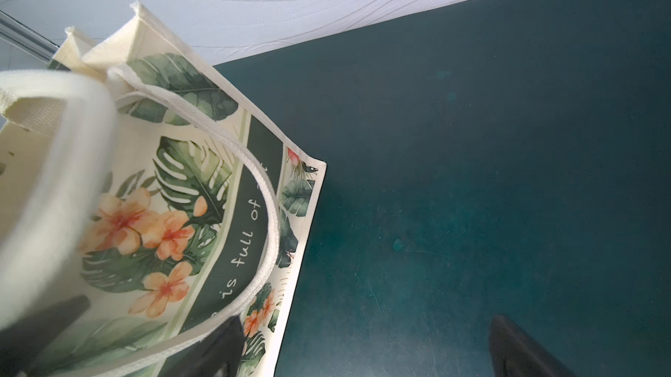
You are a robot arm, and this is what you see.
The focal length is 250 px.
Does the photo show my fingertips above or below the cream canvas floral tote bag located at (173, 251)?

below

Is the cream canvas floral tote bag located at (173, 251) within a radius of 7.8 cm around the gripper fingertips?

no

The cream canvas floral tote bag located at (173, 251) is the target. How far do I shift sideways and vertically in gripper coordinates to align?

14.7 cm to the left / 4.0 cm down

